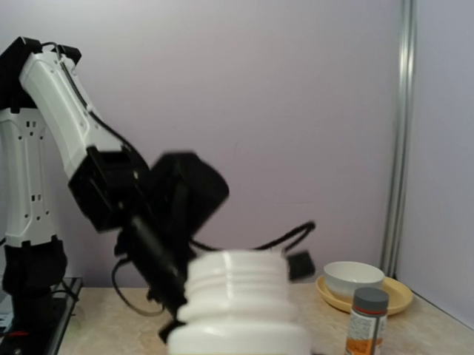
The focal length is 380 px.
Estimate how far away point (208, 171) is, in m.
0.352
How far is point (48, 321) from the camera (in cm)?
53.0
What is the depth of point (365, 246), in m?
0.916
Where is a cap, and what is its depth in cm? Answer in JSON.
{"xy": [371, 299], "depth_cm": 49.2}
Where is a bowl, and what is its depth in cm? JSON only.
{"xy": [344, 281], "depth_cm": 66.6}
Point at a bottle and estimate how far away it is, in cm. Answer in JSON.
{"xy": [367, 323], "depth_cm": 49.2}
